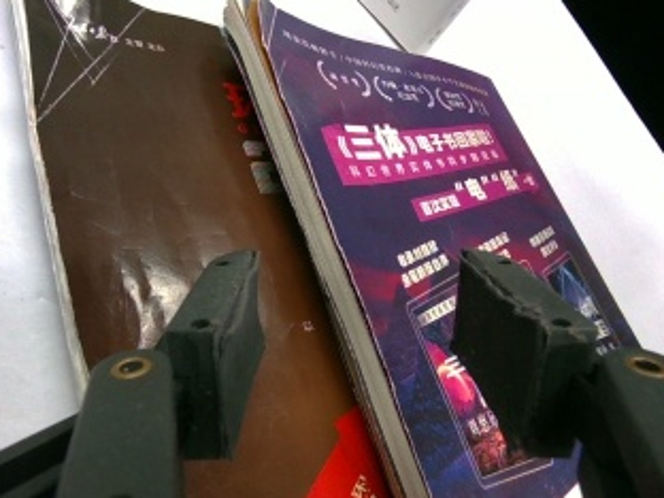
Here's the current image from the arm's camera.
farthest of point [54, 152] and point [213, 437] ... Point [54, 152].
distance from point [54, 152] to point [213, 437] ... 9.6 cm.
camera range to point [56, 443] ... 6.0 cm.
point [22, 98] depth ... 13.3 cm.
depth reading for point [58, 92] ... 13.2 cm.
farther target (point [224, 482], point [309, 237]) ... Point [309, 237].
